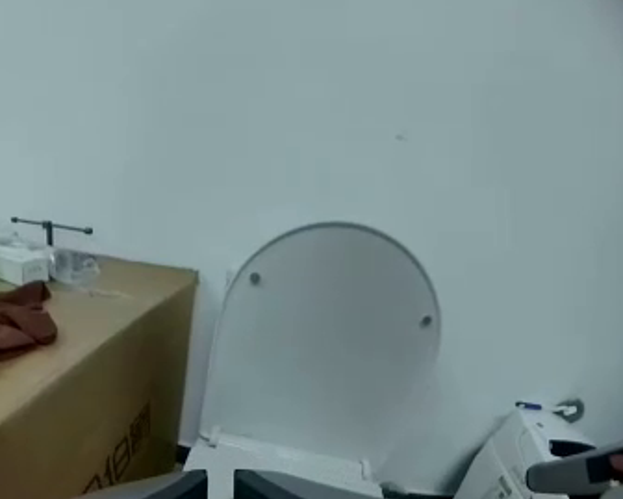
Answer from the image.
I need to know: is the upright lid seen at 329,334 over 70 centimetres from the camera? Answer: No.
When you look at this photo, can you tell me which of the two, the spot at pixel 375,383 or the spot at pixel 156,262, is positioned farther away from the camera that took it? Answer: The spot at pixel 156,262.
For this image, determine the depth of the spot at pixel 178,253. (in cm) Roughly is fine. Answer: 61 centimetres.
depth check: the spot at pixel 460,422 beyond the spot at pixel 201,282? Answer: Yes.
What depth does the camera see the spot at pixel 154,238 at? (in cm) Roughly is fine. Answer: 60 centimetres.
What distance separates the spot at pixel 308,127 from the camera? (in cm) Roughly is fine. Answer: 63 centimetres.
